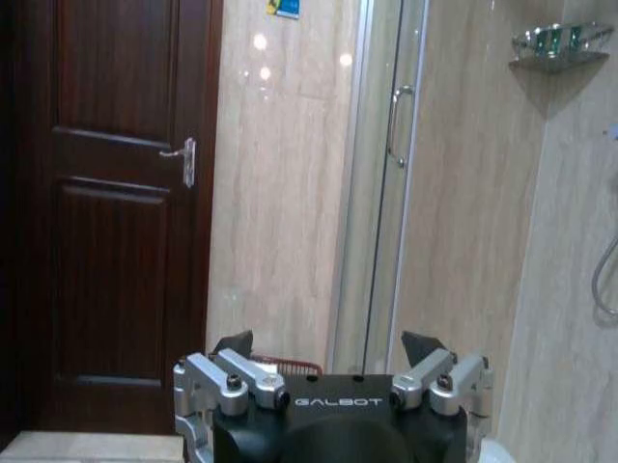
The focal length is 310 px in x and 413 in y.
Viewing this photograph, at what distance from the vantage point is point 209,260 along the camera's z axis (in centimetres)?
124.1

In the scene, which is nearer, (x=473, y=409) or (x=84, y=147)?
(x=473, y=409)

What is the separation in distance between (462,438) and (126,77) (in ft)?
4.768

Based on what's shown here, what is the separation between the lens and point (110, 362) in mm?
1339

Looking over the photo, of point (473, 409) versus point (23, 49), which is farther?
point (23, 49)

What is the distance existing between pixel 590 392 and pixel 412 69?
1.090 meters

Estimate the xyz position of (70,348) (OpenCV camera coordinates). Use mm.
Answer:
(-1037, 362, 1307)

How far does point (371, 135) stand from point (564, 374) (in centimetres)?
103.5

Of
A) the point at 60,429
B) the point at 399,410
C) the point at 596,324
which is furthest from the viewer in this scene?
the point at 60,429

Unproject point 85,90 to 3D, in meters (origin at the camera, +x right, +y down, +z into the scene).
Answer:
(-0.891, -0.422, 1.201)

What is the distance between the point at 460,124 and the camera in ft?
4.379

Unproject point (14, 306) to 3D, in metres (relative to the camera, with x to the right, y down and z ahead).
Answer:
(-1.193, 0.213, 1.228)

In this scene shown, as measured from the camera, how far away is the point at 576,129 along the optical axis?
1.255m

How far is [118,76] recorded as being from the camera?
3.984ft

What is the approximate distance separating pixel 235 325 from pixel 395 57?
37.29 inches

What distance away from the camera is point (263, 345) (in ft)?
4.298

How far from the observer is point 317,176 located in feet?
4.165

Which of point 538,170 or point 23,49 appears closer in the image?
point 23,49

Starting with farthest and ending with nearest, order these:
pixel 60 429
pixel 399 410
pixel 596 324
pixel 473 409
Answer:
pixel 60 429 → pixel 596 324 → pixel 473 409 → pixel 399 410

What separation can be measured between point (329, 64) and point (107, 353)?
1307 millimetres

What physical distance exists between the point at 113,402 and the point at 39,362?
31.8 cm

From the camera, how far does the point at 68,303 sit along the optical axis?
1.282m

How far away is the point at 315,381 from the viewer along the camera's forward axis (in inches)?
5.53
